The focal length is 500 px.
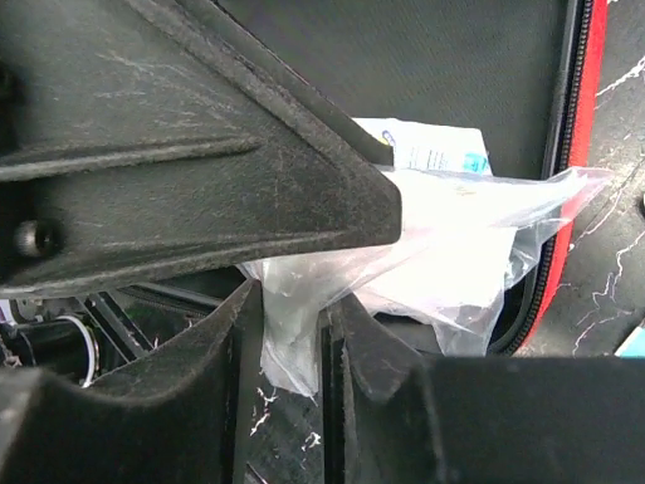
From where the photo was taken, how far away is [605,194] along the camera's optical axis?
23.3cm

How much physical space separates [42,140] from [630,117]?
0.241 meters

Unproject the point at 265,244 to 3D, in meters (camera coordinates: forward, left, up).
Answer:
(0.103, 0.012, 0.000)

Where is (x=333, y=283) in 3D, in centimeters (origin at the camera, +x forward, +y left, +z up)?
(12.7, -0.3, -1.1)

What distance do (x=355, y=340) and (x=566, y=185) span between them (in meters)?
0.076

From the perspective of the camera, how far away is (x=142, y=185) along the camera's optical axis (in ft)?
0.319

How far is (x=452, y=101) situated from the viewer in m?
0.261

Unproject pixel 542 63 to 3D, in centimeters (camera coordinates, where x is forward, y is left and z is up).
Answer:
(24.0, -10.8, 8.7)

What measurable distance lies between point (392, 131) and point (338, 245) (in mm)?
160

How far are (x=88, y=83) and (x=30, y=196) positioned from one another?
0.083 ft

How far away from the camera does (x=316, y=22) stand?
30.1 cm

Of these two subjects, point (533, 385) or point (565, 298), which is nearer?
point (533, 385)

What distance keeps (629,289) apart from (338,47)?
0.663 ft

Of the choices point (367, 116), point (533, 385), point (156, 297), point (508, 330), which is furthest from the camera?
point (367, 116)

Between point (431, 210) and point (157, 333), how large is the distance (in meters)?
0.296

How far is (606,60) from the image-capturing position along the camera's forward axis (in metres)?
0.231

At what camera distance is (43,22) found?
3.30 inches

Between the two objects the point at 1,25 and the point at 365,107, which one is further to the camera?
the point at 365,107

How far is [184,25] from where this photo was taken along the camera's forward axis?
0.083 metres

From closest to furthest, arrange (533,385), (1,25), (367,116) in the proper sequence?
(533,385), (1,25), (367,116)

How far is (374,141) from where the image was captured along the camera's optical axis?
128mm

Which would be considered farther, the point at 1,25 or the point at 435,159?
the point at 435,159

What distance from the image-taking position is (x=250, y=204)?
3.96 inches
